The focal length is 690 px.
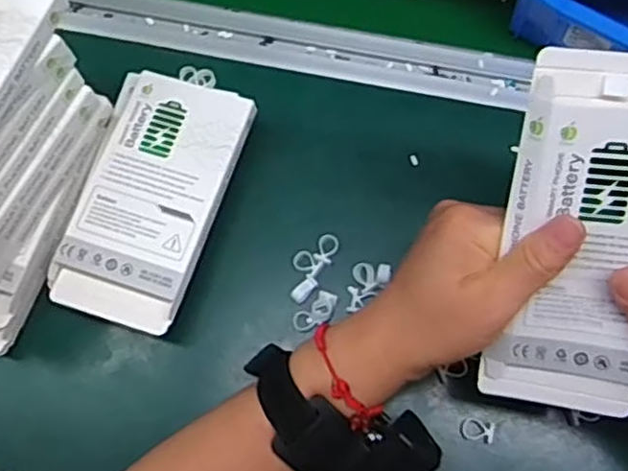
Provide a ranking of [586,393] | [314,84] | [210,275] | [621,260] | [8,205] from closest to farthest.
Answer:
[621,260] → [586,393] → [8,205] → [210,275] → [314,84]

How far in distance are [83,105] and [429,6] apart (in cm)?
27.0

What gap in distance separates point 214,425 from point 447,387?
14.0 cm

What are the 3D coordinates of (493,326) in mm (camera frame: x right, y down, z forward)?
(81, 41, 308)

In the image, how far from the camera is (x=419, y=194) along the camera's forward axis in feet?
1.475

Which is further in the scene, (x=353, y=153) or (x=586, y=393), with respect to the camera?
(x=353, y=153)

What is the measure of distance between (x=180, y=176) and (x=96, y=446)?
0.168 meters

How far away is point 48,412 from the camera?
434 millimetres

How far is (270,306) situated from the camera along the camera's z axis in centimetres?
43.5

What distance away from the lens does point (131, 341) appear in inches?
17.32

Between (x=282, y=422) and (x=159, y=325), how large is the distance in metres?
0.107

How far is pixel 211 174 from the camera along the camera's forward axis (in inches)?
16.57

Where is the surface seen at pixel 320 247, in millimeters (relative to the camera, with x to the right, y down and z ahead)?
(5, 7, 441)

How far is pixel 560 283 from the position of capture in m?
0.318

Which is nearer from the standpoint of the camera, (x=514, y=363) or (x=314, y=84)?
(x=514, y=363)

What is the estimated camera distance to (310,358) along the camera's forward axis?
1.129 feet

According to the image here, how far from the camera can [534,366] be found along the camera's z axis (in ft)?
1.105

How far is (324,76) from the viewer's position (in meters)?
0.490

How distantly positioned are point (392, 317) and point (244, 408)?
0.094 meters

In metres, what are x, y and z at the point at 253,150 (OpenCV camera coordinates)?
(-0.041, -0.058, 0.468)

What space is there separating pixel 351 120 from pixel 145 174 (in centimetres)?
14.7

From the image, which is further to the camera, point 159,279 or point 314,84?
point 314,84

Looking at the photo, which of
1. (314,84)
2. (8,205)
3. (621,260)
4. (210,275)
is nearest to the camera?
(621,260)
